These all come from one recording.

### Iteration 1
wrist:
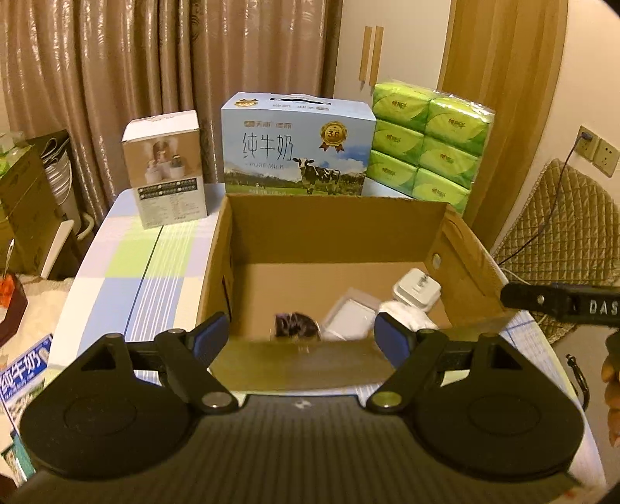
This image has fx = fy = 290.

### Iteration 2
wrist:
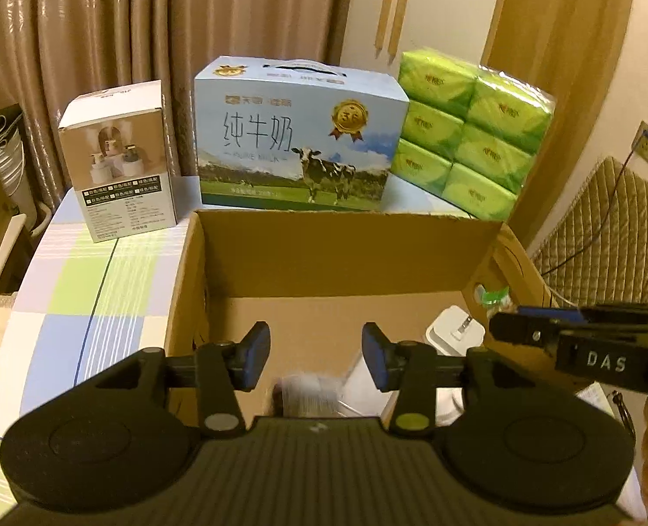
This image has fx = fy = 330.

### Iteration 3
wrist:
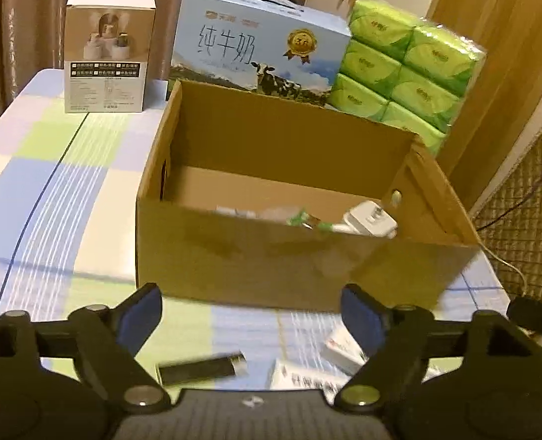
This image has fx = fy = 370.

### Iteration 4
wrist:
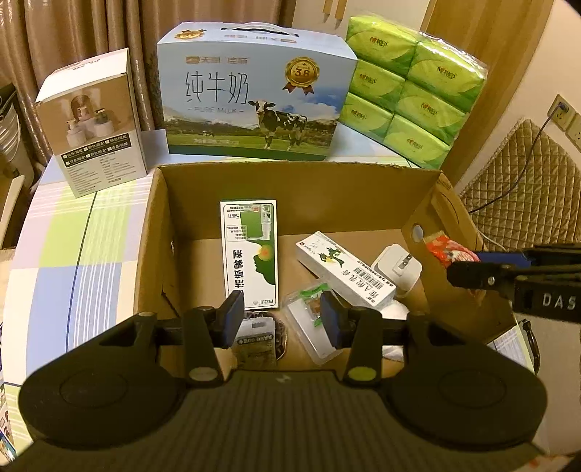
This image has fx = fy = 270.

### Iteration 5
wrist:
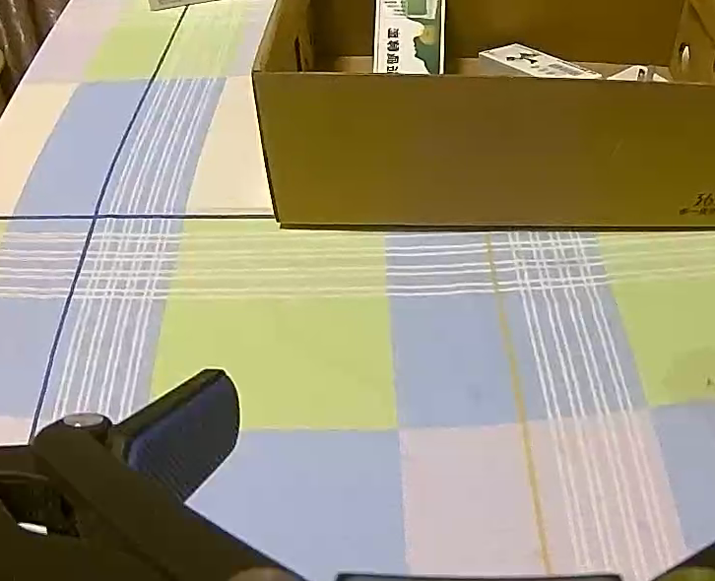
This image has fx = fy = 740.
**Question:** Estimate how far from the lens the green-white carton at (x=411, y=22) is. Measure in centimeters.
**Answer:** The camera's distance to the green-white carton at (x=411, y=22) comes out to 54.0 cm.

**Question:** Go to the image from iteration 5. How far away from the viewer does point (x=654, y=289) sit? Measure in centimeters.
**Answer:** Along the camera's viewing axis, point (x=654, y=289) is 45.5 cm out.

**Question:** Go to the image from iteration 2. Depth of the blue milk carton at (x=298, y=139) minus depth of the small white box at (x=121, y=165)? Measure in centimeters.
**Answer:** With the small white box at (x=121, y=165) set to zero depth, the blue milk carton at (x=298, y=139) sits at 7.3 cm.

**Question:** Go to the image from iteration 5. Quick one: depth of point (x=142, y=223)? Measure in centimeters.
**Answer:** Point (x=142, y=223) has a depth from the camera of 51.6 cm.

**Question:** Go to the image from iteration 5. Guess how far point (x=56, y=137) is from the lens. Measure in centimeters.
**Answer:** Looking through the camera, point (x=56, y=137) is about 58.0 cm away.

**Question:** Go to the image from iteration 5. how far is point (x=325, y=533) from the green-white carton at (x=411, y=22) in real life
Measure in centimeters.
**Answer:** The estimated distance from point (x=325, y=533) to the green-white carton at (x=411, y=22) is 37.9 cm.

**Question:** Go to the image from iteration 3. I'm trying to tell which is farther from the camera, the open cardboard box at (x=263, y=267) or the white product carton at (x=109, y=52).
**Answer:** Between the open cardboard box at (x=263, y=267) and the white product carton at (x=109, y=52), the greater distance from the camera belongs to the white product carton.

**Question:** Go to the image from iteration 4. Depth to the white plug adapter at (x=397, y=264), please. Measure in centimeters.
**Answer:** The white plug adapter at (x=397, y=264) sits 31.9 cm from the camera.

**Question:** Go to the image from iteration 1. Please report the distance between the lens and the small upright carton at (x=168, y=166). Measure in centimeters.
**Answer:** The depth of the small upright carton at (x=168, y=166) is 43.0 cm.

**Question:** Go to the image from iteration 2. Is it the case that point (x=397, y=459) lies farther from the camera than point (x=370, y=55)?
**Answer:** No.

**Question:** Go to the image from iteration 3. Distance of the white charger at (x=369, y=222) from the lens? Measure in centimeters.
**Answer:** The scene depth at the white charger at (x=369, y=222) is 46.7 cm.

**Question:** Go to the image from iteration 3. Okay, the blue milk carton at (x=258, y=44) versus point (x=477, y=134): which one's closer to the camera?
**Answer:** Looking at the blue milk carton at (x=258, y=44) and point (x=477, y=134), what sits nearer the lens is the blue milk carton at (x=258, y=44).

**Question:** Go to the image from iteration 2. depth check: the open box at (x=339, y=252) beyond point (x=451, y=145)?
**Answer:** No.

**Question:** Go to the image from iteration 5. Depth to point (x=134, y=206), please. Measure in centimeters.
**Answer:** Seen from the camera, point (x=134, y=206) lies at a depth of 52.7 cm.

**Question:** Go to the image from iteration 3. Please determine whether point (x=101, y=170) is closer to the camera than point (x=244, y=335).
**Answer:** No.

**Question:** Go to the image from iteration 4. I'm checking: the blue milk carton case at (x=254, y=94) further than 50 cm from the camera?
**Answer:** No.

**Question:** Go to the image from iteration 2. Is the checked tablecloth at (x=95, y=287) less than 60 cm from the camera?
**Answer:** Yes.

